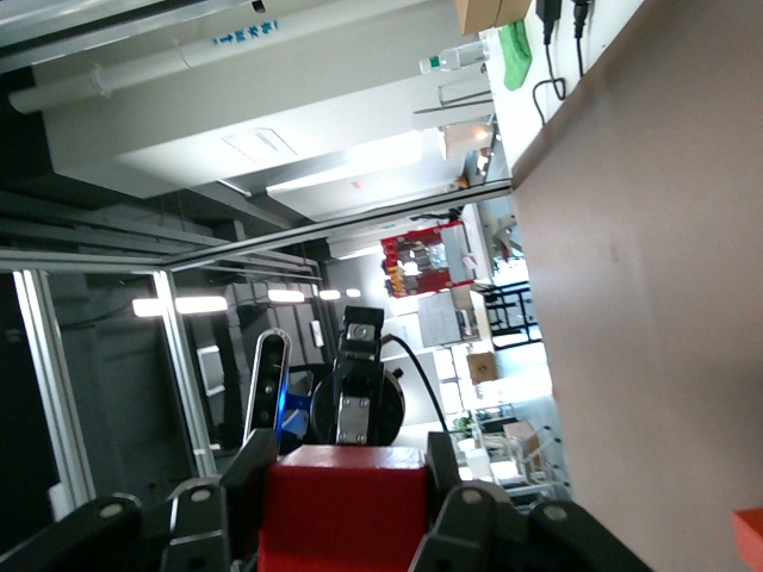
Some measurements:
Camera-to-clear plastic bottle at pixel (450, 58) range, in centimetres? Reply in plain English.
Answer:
The clear plastic bottle at pixel (450, 58) is at a depth of 136.2 cm.
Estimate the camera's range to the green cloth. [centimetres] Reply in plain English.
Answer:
Looking through the camera, the green cloth is about 99.5 cm away.
